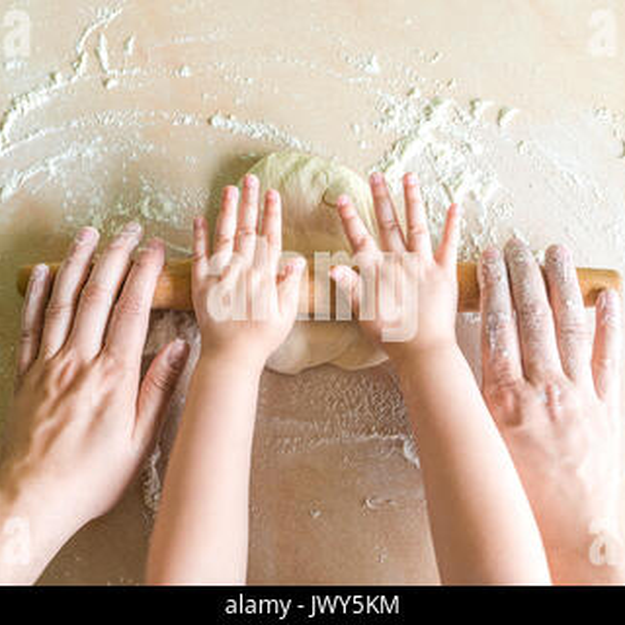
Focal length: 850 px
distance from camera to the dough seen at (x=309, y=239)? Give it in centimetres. 53.5 centimetres
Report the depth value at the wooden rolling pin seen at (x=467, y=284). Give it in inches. 20.3 inches
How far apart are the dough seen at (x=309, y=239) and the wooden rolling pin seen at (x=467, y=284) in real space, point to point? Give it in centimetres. 10.2 centimetres
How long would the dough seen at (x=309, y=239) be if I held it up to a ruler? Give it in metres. 0.131 metres
